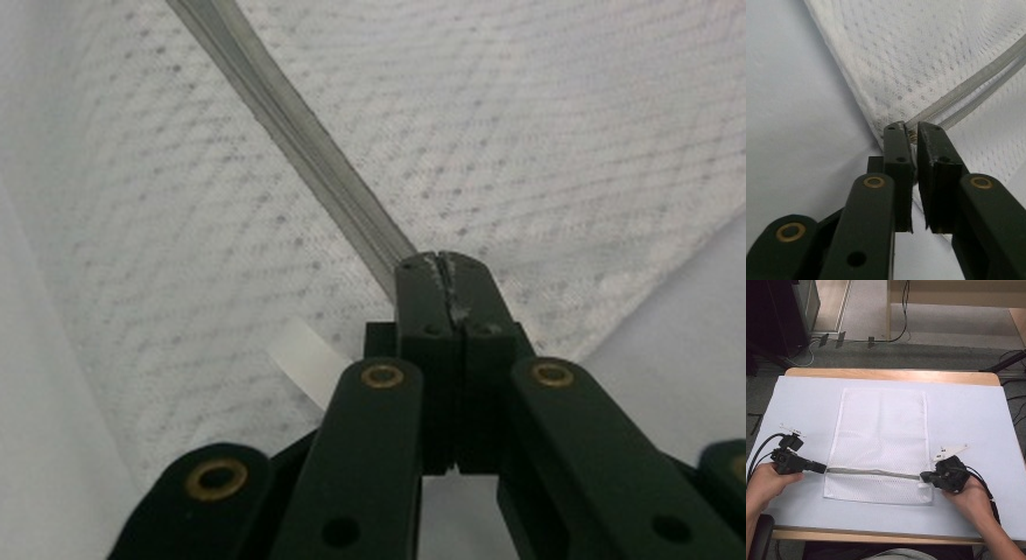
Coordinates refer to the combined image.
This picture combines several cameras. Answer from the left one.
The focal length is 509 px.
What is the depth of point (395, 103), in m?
0.135
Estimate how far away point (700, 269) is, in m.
0.110
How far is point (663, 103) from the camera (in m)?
0.125
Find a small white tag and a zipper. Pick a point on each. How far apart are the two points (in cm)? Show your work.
Small white tag: pixel (304, 355), depth ≈ 9.3 cm
Zipper: pixel (288, 129), depth ≈ 13.2 cm
Gap across the image ≈ 5.5 cm
Depth gap = 13.2 − 9.3 = 3.9 cm
Distance = √(gap across the image² + depth gap²) = √(5.5² + 3.9²) = 6.7 cm
